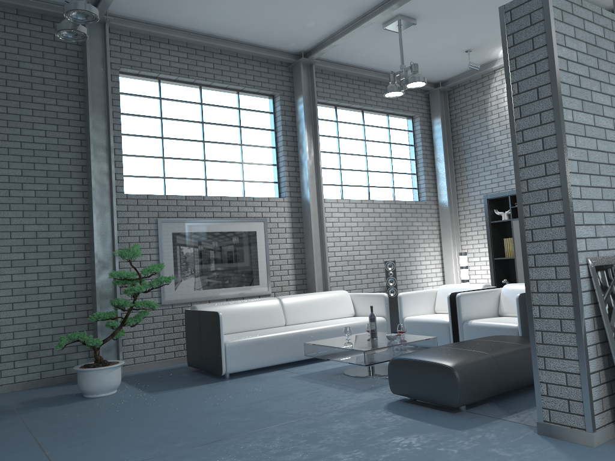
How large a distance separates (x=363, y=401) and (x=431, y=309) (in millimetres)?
2735

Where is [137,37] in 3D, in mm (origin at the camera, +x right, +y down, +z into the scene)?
(-2028, -2300, 6345)

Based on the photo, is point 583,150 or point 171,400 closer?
point 583,150

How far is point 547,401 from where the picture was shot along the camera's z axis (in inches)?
117

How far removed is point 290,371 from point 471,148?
208 inches

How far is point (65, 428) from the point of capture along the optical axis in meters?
3.78

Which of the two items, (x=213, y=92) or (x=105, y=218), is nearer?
(x=105, y=218)

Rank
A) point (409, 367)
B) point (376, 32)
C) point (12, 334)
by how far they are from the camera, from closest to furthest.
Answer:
point (409, 367) → point (12, 334) → point (376, 32)

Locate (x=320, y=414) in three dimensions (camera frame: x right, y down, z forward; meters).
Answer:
(0.09, 1.28, 3.72)

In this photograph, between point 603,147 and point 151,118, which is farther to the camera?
point 151,118

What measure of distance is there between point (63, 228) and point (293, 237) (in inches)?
116

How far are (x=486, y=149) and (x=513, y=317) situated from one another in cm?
386

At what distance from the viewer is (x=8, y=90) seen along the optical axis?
5.51 metres

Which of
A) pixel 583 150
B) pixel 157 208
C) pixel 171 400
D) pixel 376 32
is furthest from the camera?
pixel 376 32

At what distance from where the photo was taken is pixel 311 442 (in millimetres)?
3140

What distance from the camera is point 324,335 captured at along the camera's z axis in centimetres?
579

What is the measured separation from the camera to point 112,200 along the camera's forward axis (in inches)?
225

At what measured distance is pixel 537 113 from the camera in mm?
2998

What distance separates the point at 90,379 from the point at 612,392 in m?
4.03

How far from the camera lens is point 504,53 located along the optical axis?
10.3 feet

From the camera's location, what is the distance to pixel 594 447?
275cm

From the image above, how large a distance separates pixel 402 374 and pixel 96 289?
335cm

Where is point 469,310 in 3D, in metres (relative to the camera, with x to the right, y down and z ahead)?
(1.68, 0.83, 5.52)
